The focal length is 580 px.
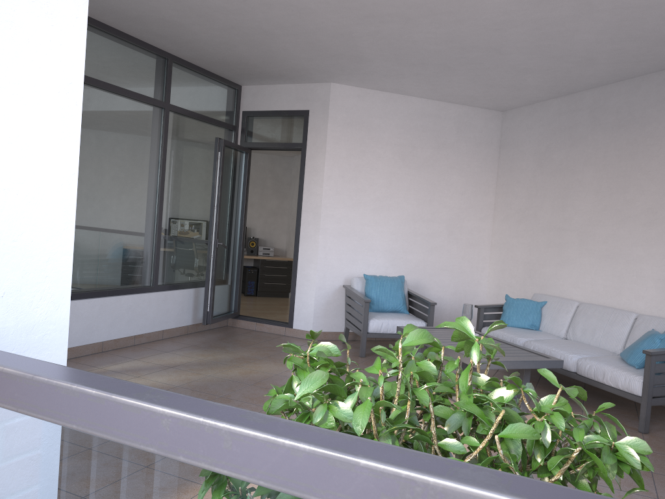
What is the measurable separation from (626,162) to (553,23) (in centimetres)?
185

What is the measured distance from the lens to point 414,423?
1.06m

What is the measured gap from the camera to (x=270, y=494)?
1.82 feet

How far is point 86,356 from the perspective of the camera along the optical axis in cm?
505

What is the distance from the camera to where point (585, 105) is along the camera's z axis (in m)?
5.91

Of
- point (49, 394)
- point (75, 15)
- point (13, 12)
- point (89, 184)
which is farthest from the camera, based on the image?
point (89, 184)

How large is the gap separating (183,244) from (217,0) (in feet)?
9.06

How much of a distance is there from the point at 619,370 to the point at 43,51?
445cm

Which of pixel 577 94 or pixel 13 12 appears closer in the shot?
pixel 13 12

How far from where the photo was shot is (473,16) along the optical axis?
4181 millimetres

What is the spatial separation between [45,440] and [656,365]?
14.3ft

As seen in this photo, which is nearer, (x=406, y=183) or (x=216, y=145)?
(x=216, y=145)

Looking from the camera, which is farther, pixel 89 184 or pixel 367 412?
pixel 89 184

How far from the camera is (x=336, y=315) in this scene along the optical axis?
662cm

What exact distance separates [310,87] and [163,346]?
3244 mm

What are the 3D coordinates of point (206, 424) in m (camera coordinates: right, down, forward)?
(-0.12, 0.17, 0.56)

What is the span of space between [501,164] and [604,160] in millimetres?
1645

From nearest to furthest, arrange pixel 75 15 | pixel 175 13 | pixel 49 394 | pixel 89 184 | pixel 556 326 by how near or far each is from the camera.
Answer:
pixel 49 394 → pixel 75 15 → pixel 175 13 → pixel 89 184 → pixel 556 326

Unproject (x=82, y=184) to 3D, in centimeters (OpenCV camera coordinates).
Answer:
(-215, -56, 496)

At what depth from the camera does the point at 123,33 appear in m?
5.19

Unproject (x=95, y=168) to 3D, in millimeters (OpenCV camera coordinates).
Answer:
(-2087, -711, 5064)

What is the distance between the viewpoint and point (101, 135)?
5.10 meters

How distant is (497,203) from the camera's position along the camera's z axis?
283 inches
